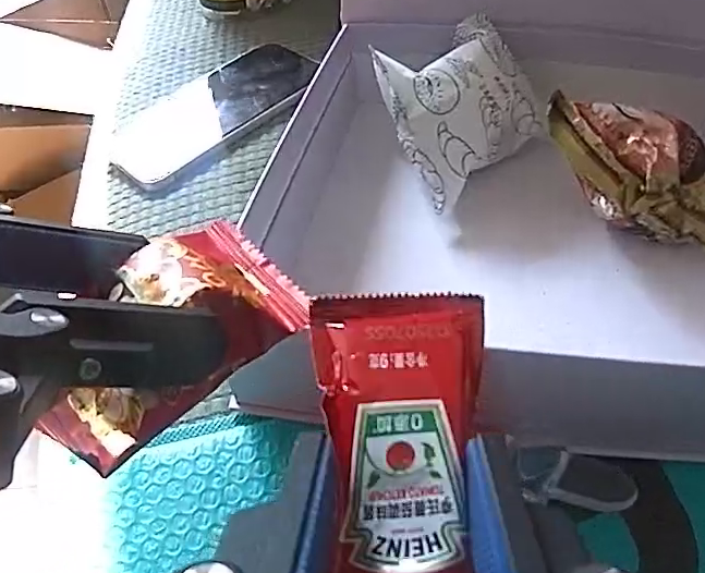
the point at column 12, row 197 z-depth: 733 millimeters
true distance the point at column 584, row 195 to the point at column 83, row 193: 297 millimeters
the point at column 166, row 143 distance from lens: 391 millimeters
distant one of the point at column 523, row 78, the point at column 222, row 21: the point at column 222, row 21
